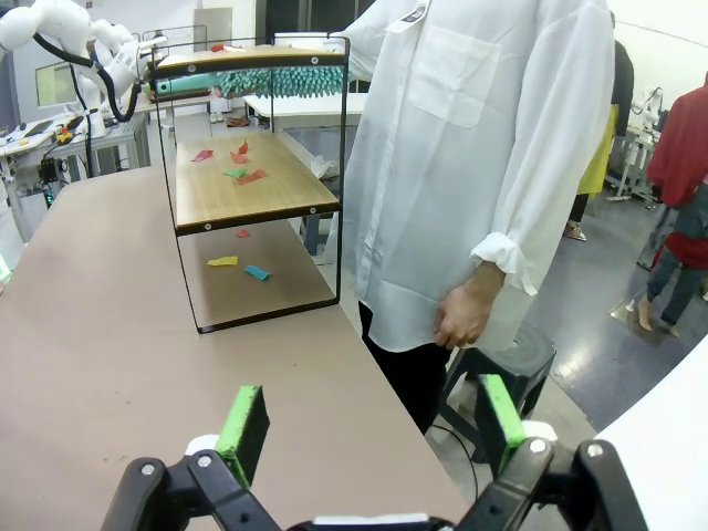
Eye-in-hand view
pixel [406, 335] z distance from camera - 705 millimetres
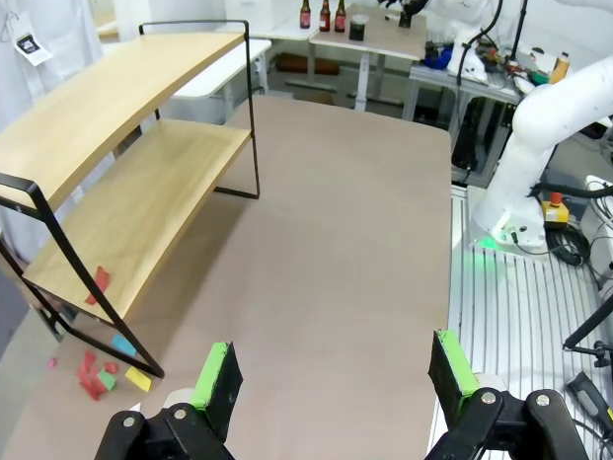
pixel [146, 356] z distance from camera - 416 millimetres
